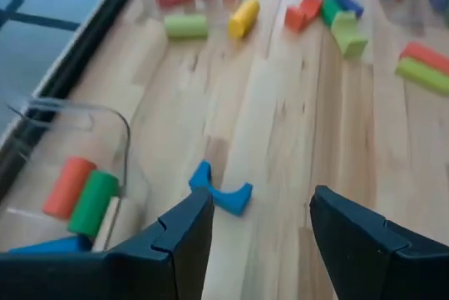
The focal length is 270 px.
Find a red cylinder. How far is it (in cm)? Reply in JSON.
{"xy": [59, 207], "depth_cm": 25.9}
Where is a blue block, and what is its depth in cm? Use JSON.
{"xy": [232, 201], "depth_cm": 26.8}
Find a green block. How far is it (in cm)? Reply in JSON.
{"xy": [411, 69], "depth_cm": 38.1}
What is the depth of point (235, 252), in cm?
27.4
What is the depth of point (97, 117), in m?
0.340
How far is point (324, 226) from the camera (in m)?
0.090
